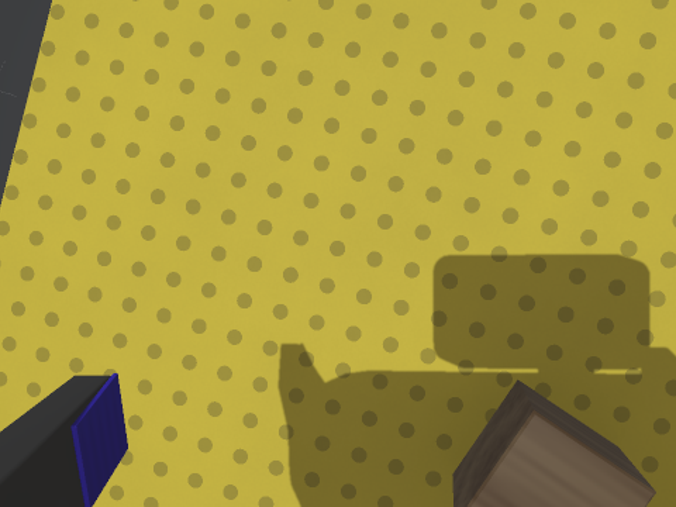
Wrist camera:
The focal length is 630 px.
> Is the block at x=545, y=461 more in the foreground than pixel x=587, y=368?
Yes
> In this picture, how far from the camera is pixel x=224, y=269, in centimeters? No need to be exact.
19 centimeters
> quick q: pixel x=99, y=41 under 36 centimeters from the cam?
Yes
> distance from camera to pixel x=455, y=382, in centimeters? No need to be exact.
18 centimeters
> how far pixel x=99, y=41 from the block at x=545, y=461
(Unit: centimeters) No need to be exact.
17 centimeters
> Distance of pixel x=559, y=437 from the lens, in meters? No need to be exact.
0.15 meters
